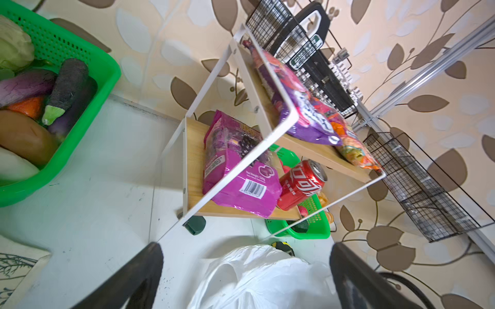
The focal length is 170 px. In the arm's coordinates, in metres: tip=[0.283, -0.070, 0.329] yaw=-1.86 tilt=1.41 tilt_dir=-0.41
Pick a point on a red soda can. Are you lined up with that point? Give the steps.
Red soda can: at (303, 181)
Where the gripper would land, going straight down: below the picture
Gap right in the picture: about 0.183 m
Gap up in the picture: about 0.192 m
Picture right, in the arm's axes = (cos(yaw), sin(yaw)) = (cos(-1.86), sin(-1.86)) = (-0.285, -0.958)
Picture up, in the arm's axes = (-sin(yaw), cos(yaw)) = (0.958, -0.285)
Move = gap right * picture right + gap up * picture up = 0.183 * (-0.285, -0.958) + 0.192 * (0.958, -0.285) = (0.132, -0.230) m
New position = tip + move = (0.283, -0.070) + (0.132, -0.230) = (0.415, -0.300) m
Distance to move = sqrt(0.132^2 + (-0.230)^2) = 0.265 m
Lined up (within 0.02 m)? 0.265 >= 0.02, so no
